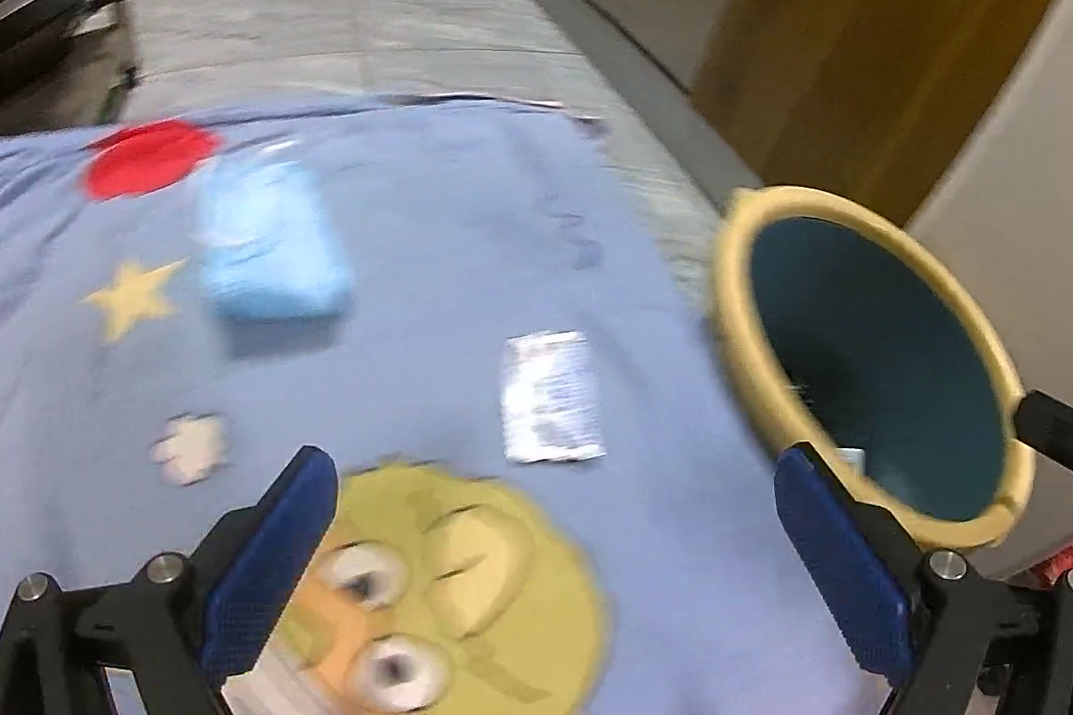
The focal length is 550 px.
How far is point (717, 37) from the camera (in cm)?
69.2
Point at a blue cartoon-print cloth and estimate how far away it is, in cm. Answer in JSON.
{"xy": [431, 274], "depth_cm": 25.4}
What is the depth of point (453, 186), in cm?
29.5
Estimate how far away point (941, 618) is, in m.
0.050
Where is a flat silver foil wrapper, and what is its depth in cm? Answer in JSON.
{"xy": [551, 397], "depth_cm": 22.2}
